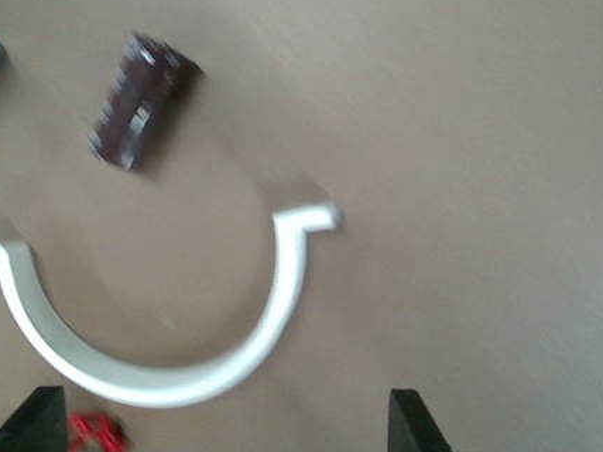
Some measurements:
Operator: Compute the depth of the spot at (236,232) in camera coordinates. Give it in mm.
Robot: 282 mm.
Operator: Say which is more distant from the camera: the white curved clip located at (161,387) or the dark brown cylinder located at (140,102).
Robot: The white curved clip.
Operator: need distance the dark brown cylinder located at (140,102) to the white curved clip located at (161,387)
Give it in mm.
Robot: 150 mm.
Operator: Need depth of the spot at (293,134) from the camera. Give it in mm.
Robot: 269 mm.
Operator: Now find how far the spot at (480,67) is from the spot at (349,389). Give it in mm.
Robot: 171 mm.
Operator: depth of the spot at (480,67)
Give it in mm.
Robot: 252 mm.
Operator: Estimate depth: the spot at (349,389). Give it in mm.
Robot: 289 mm.
